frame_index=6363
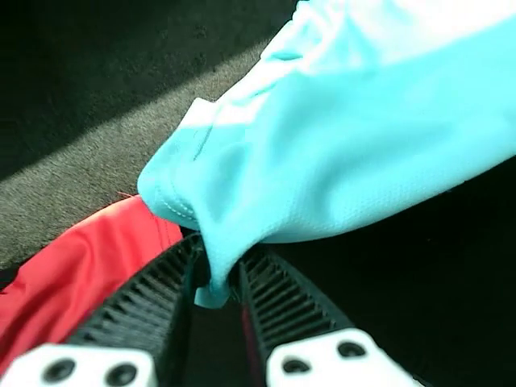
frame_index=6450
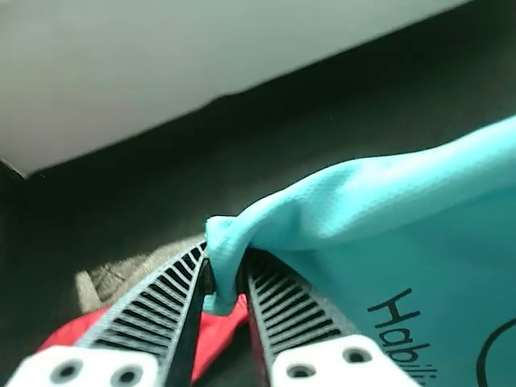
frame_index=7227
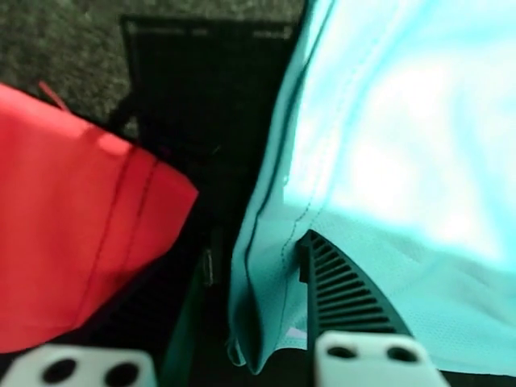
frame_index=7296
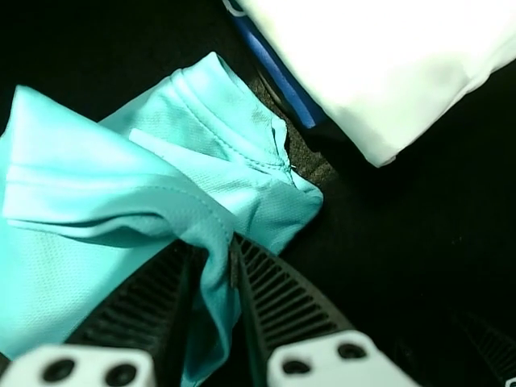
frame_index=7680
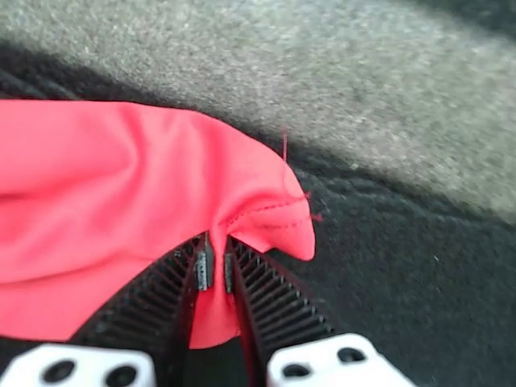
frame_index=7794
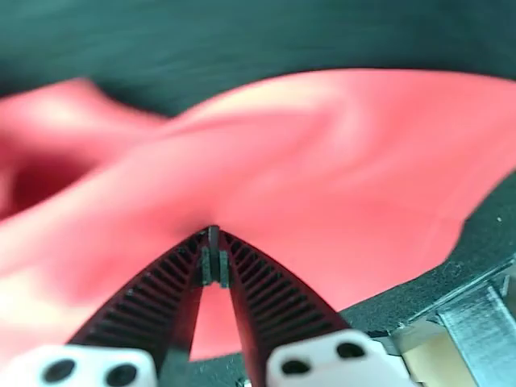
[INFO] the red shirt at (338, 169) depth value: 13 cm
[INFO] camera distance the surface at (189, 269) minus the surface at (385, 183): -2 cm
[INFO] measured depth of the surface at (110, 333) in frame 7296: 8 cm
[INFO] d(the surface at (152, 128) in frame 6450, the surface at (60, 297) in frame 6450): 30 cm
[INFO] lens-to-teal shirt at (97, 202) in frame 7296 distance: 13 cm
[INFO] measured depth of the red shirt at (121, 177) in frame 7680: 14 cm
